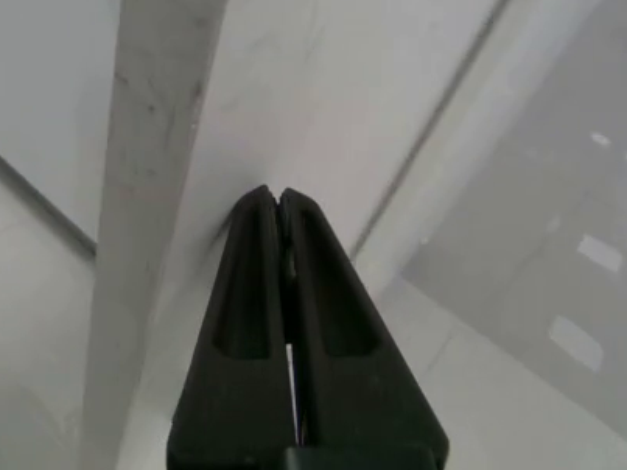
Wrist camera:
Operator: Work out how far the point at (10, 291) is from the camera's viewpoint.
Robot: 80.3 centimeters
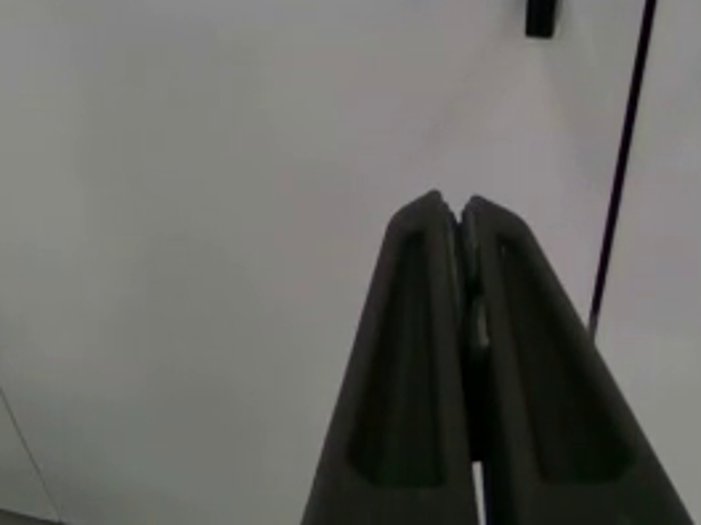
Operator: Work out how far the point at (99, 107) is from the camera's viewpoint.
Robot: 40.9 centimeters
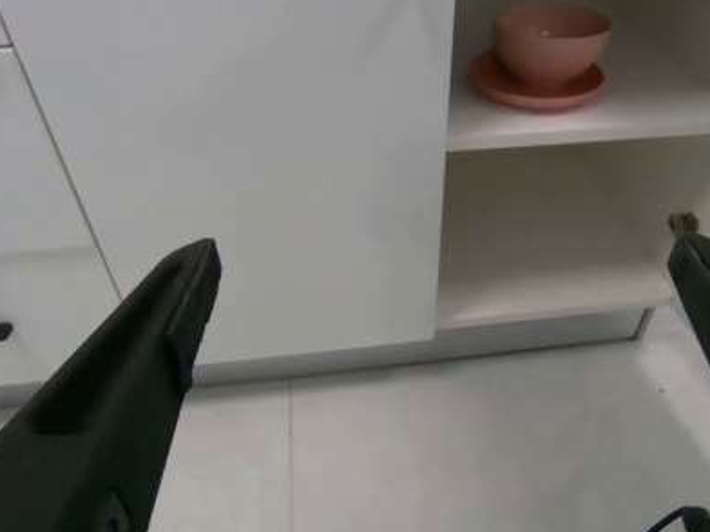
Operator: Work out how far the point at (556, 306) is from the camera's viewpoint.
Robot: 81.5 centimeters
